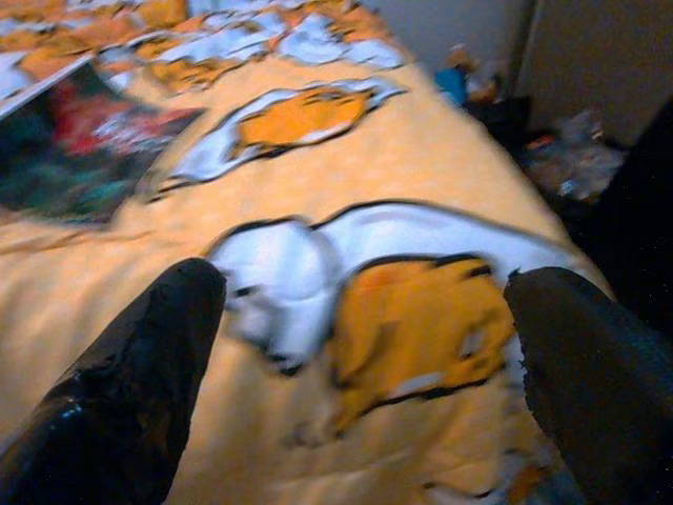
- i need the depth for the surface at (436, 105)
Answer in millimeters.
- 421 millimeters
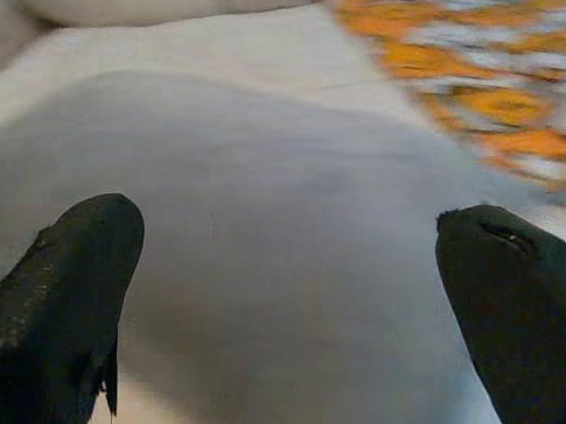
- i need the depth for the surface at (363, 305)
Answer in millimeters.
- 222 millimeters
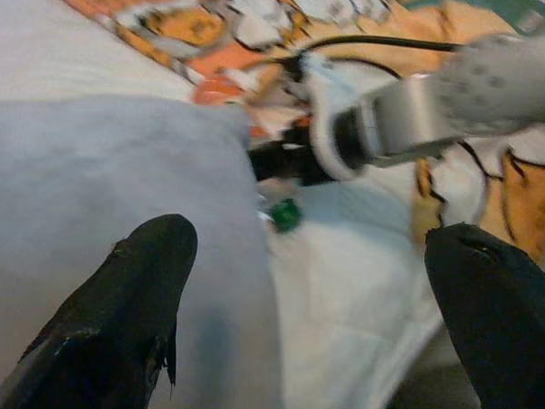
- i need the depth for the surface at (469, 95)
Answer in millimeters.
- 209 millimeters
